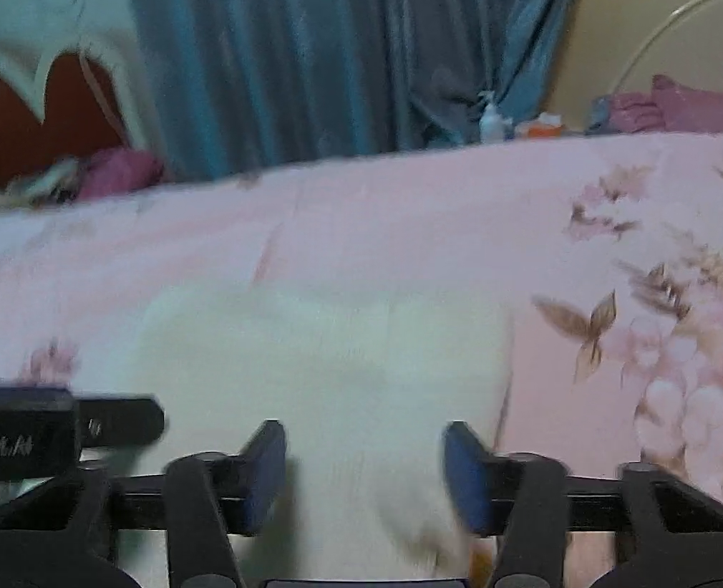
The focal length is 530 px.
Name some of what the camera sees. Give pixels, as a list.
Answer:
- white garment [323,354]

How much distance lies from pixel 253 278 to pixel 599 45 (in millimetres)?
1339

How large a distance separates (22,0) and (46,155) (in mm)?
582

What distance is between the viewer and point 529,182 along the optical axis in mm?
384

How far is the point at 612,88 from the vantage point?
51.54 inches

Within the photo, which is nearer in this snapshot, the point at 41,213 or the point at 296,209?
the point at 296,209

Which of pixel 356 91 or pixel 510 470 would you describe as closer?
pixel 510 470

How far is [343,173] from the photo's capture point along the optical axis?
446 mm

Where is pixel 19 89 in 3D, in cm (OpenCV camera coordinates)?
(-120.4, -72.6, 150.5)

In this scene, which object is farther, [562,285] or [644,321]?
[562,285]

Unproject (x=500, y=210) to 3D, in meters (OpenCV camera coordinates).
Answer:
(0.096, -0.058, 0.361)

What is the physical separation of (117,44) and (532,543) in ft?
5.874

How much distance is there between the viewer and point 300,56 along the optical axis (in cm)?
137.7

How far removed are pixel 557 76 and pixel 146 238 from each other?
1.275 m

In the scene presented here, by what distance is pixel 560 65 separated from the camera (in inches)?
51.11

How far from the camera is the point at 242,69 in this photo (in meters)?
1.399

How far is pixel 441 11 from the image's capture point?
1269 millimetres

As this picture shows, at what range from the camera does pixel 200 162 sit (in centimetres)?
157.5
